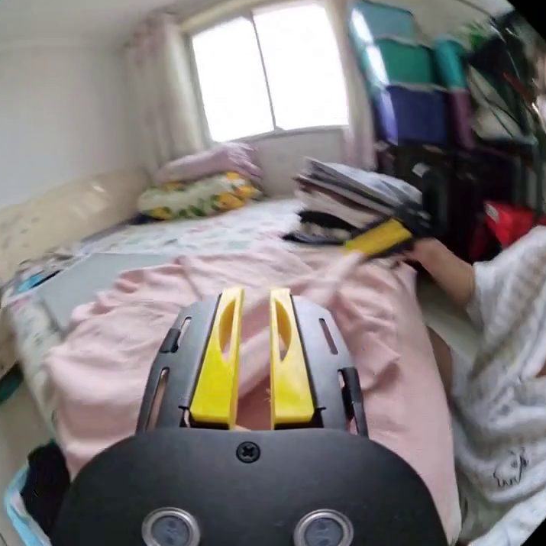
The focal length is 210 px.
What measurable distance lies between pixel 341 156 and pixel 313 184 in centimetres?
213.2

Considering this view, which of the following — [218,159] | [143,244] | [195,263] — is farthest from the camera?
[218,159]

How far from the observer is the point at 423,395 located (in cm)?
32.3

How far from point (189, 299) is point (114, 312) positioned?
34.0cm

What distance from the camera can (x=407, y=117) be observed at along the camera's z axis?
1504mm

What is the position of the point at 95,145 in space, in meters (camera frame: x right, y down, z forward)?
(-2.975, -2.272, 2.492)

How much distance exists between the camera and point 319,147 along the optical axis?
279.4 centimetres

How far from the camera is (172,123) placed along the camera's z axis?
9.473 feet

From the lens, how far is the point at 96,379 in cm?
41.4

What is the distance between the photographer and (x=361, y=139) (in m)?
2.327

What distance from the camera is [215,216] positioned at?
7.652 ft

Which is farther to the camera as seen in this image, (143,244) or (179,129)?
(179,129)

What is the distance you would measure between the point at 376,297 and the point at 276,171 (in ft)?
9.731

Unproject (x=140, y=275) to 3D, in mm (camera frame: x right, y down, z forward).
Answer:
(-656, 6, 932)

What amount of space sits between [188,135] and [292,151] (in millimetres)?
1755

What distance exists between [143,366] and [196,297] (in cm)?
33.2

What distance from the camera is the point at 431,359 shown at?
1.322 feet

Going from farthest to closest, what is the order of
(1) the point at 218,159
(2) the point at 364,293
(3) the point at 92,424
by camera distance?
(1) the point at 218,159 → (2) the point at 364,293 → (3) the point at 92,424

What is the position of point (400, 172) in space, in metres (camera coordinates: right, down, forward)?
(1.223, -0.949, 1.726)

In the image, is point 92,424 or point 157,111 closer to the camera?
point 92,424

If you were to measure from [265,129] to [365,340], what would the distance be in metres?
3.646

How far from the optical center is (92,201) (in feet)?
8.553

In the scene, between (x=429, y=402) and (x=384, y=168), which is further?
(x=384, y=168)
